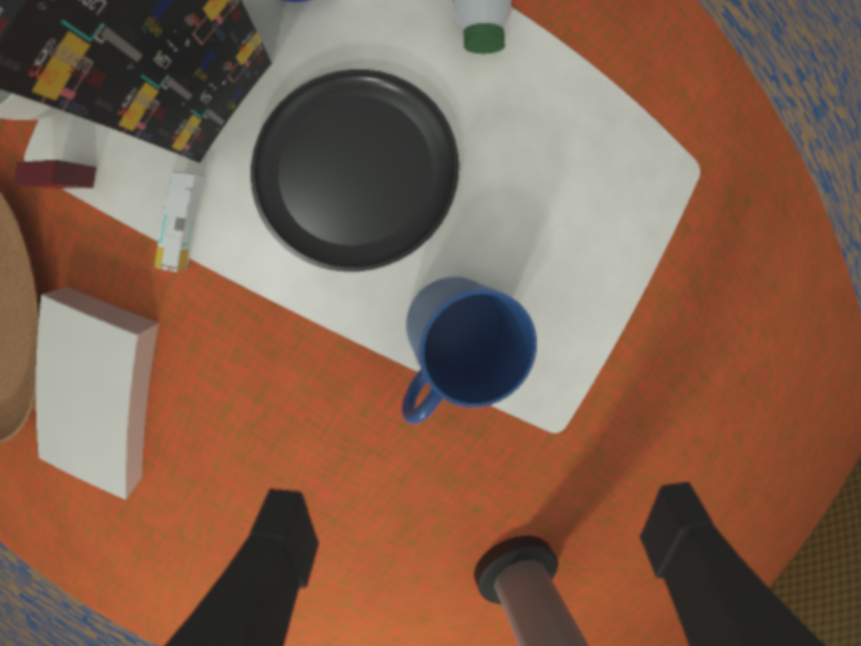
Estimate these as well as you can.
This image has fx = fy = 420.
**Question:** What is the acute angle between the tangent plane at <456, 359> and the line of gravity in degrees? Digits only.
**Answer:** 89

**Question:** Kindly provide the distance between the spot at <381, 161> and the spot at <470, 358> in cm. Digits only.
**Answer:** 16.0

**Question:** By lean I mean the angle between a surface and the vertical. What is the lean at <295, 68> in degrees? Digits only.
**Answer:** 90

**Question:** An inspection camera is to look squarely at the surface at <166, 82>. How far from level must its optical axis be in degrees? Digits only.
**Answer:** 0

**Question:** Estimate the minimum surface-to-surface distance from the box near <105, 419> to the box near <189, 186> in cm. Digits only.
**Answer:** 4.5

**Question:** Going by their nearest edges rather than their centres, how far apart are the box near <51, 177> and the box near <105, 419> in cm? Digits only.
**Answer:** 7.9

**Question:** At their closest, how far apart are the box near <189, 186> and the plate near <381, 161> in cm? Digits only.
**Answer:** 3.9

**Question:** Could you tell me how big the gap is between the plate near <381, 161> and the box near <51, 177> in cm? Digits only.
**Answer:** 14.0

